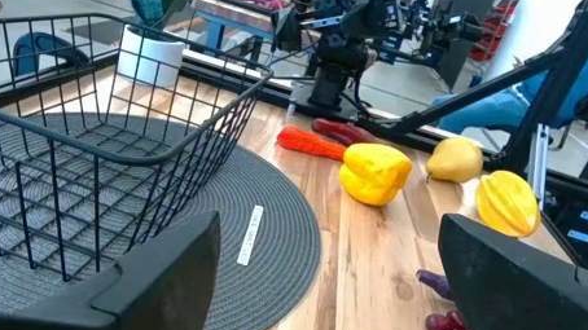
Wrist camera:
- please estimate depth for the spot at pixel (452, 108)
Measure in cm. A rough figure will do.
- approximately 70 centimeters
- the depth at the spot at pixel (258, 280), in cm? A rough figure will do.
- approximately 34 centimeters
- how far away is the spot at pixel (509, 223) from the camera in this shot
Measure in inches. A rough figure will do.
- approximately 20 inches
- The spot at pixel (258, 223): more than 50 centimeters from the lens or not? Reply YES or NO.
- NO
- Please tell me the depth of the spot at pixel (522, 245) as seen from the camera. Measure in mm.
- approximately 85 millimeters
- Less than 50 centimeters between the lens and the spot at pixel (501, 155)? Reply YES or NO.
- NO
